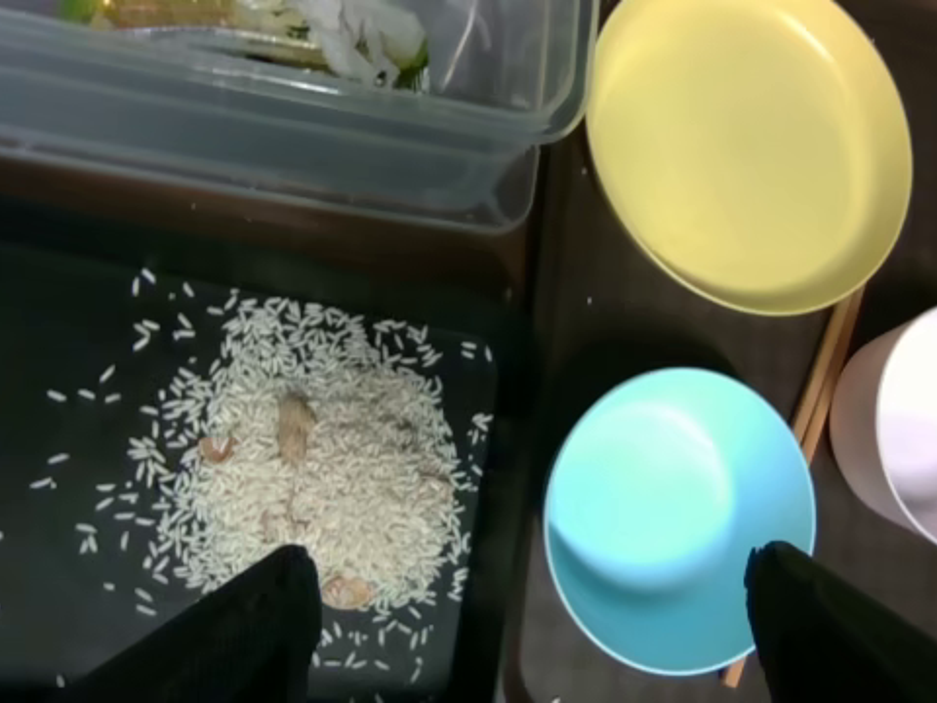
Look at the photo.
Is the light blue bowl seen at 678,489 less than 30 cm from the gripper's fingertips? Return a boolean. Answer: True
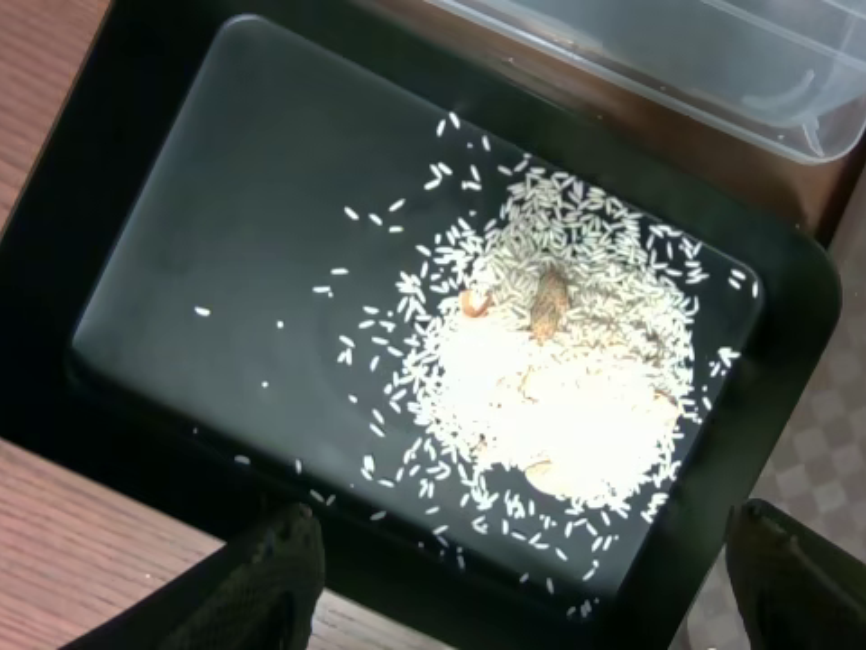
Is the black tray seen at 128,445 less than 10 cm from the gripper's fingertips? Return a boolean. Answer: False
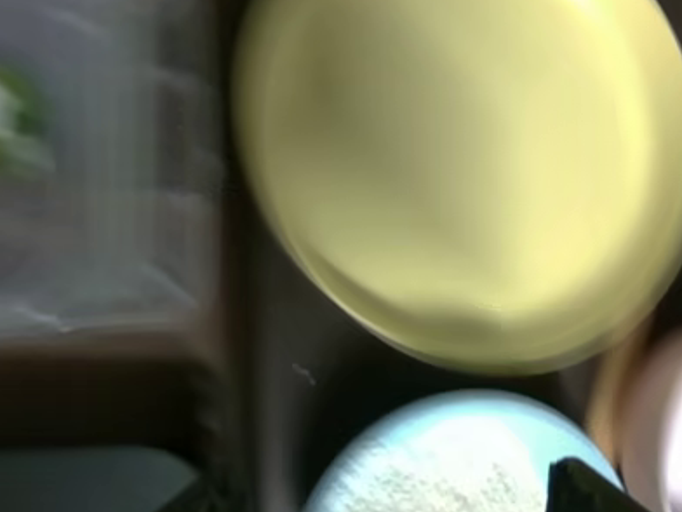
Is the light blue bowl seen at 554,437 less than 25 cm from the gripper's fingertips? Return a boolean. Answer: True
